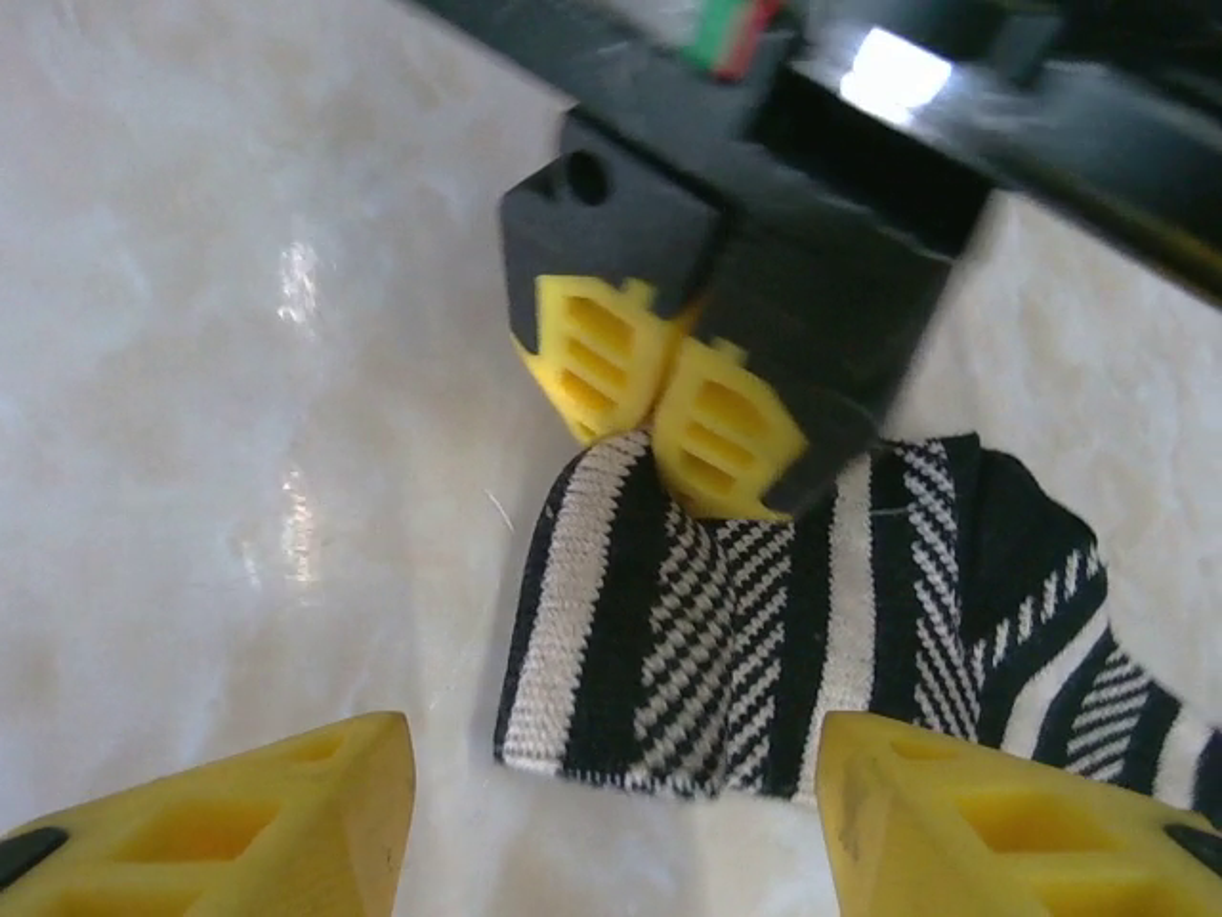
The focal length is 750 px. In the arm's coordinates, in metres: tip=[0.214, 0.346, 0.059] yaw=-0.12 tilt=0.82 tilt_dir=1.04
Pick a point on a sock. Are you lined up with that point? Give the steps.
Sock: pixel (684, 650)
Going straight down, the gripper lands at: (547, 738)
Error right in the picture ≈ 0.024 m
Error up in the picture ≈ 0.014 m
Picture right, in the arm's axes = (cos(yaw), sin(yaw)) = (cos(-0.12), sin(-0.12)) = (0.993, -0.120)
Picture up, in the arm's axes = (-sin(yaw), cos(yaw)) = (0.120, 0.993)
Move = error right × picture right + error up × picture up = 0.024 × (0.993, -0.120) + 0.014 × (0.120, 0.993) = (0.026, 0.011) m
Target = tip + move = (0.214, 0.346) + (0.026, 0.011) = (0.240, 0.357) m
Length of the move = √(0.026² + 0.011²) = 0.028 m
Lined up (within 0.02 m)? 0.028 ≥ 0.02, so no
